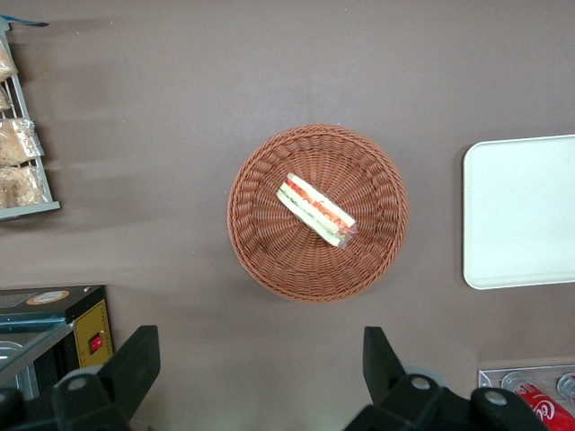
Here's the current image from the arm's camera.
<question>In order to align with the sandwich, should the arm translate left or right?</question>
<answer>In this image, the sandwich sits on the gripper's right.</answer>
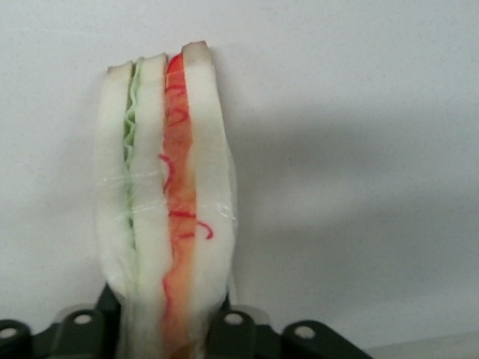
<question>In order to align with the tray at (392, 51), should the arm translate left or right?</question>
<answer>In this image, the tray at (392, 51) sits on the gripper's right.</answer>
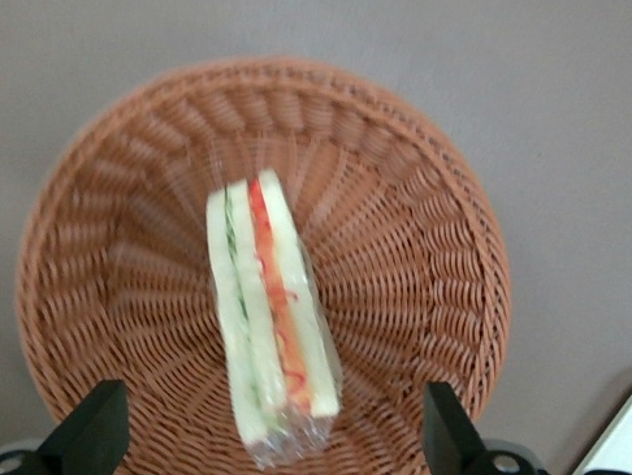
<question>In order to align with the basket at (418, 288), should the arm translate left or right?</question>
<answer>In this image, the basket at (418, 288) sits on the gripper's right.</answer>
